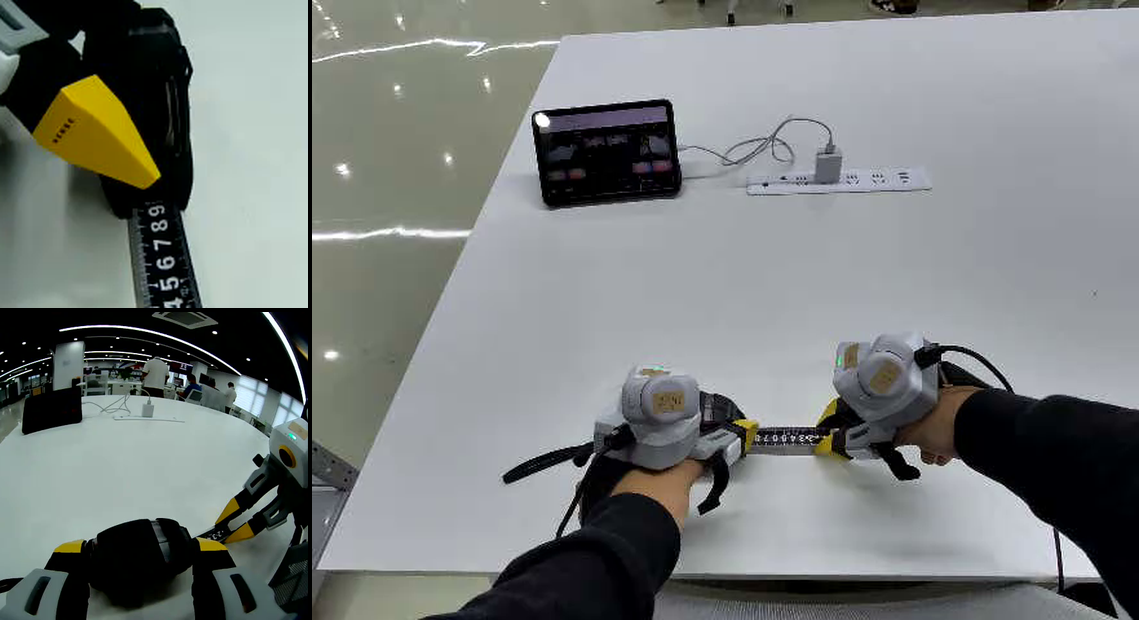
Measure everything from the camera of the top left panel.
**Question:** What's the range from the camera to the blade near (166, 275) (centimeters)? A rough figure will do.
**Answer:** 13 cm

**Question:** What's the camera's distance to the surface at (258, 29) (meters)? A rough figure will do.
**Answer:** 0.31 m

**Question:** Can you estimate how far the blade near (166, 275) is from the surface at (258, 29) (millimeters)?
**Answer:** 275 mm

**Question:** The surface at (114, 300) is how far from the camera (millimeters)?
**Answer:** 138 mm

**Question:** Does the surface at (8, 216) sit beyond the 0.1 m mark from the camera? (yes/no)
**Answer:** yes

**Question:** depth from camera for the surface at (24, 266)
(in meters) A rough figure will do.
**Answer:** 0.16 m

